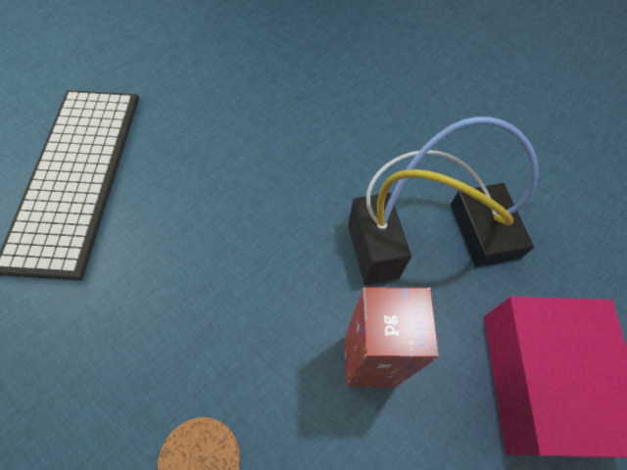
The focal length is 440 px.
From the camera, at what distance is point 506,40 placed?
35.31 inches

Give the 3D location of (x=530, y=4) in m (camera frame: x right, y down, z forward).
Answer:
(0.472, -0.502, 0.950)

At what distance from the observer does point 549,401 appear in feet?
1.633

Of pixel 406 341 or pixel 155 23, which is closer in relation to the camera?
pixel 406 341

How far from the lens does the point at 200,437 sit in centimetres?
55.3

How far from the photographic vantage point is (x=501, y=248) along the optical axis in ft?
2.078

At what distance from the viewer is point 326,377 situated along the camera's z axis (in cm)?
59.3

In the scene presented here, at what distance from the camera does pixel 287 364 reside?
1.965 feet

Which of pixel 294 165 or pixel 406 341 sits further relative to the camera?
pixel 294 165

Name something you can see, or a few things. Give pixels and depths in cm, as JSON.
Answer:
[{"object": "keyboard", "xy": [69, 187], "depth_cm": 69.8}, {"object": "box", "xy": [559, 376], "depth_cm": 51.1}]

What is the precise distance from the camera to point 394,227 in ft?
1.963

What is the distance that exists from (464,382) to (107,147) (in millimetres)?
669

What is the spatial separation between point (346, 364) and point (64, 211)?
0.489 metres

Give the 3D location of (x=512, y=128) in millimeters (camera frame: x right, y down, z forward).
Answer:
(240, -128, 526)

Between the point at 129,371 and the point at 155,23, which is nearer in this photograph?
the point at 129,371

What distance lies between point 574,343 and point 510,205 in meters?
0.225

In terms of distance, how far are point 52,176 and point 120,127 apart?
0.445ft

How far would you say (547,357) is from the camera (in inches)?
20.47
